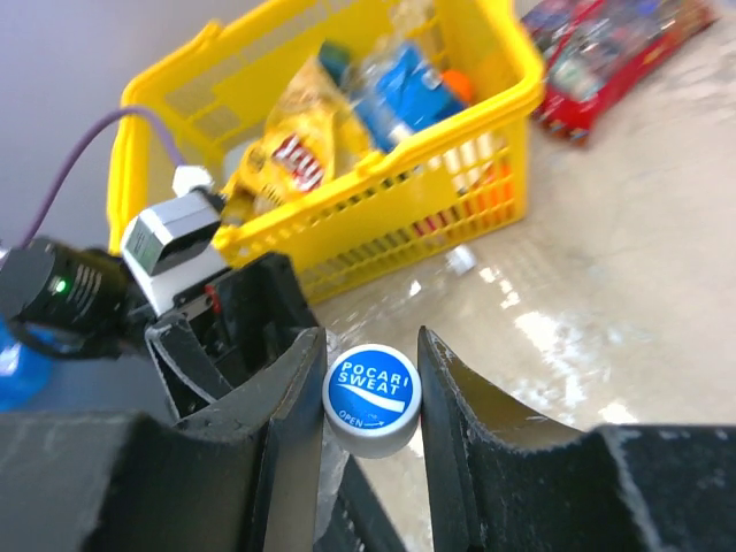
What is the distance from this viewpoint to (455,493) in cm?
8.1

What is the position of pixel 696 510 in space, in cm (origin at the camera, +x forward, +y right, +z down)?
(3.0, 2.1, 1.5)

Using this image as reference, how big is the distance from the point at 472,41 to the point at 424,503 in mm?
504

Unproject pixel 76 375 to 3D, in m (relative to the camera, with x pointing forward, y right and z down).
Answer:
(0.769, -0.517, 0.159)

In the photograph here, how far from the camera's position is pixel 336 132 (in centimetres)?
45.4

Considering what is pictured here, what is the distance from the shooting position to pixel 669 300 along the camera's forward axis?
0.458m

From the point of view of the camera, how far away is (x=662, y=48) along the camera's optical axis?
53.1 centimetres

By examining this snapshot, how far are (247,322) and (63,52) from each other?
48.6 cm

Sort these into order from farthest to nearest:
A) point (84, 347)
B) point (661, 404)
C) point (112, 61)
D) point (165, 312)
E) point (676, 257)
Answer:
point (112, 61), point (676, 257), point (661, 404), point (84, 347), point (165, 312)

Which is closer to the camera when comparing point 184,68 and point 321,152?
point 321,152

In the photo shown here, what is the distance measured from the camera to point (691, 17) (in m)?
0.526

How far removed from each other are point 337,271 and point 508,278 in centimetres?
20.5

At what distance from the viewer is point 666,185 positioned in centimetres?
50.1

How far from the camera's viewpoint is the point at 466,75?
0.604m

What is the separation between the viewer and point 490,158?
412 mm

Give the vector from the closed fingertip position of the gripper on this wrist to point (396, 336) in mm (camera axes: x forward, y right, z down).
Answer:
(418, 25, 49)

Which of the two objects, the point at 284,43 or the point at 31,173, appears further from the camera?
the point at 31,173

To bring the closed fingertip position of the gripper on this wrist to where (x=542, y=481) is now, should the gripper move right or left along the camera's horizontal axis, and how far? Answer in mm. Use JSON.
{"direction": "right", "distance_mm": 19}

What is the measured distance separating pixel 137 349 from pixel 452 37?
0.535m

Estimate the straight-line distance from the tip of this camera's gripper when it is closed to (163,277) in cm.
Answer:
17.7

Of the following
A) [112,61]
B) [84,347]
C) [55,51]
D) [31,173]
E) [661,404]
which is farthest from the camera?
[31,173]

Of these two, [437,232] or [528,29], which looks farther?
[528,29]

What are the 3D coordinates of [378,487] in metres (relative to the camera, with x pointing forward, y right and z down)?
(0.508, 0.002, 0.230)

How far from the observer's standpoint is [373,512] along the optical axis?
49.9cm

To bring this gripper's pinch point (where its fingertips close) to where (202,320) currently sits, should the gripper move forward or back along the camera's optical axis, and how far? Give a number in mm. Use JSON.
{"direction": "forward", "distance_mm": 146}

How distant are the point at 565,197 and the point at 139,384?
26.39 inches

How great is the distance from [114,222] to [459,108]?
15.23 inches
